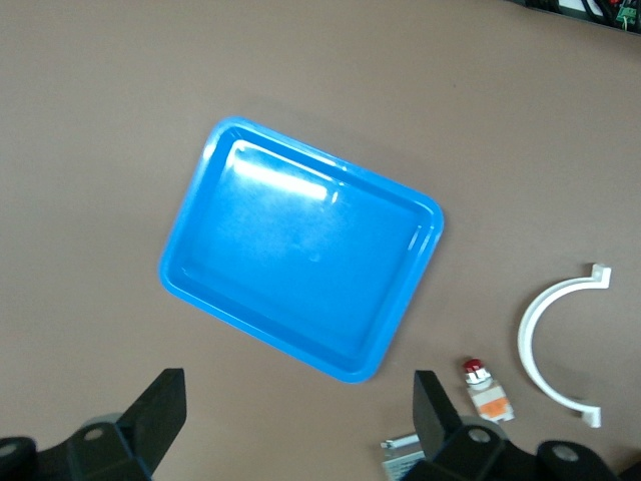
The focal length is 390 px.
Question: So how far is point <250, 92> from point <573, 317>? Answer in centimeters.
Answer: 52.5 cm

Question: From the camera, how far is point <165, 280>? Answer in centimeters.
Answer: 54.9 cm

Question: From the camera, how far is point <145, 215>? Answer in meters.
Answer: 0.578 m

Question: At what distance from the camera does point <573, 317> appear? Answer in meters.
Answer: 0.492 m

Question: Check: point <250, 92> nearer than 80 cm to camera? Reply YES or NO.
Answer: YES

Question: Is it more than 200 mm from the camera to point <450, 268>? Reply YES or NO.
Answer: YES

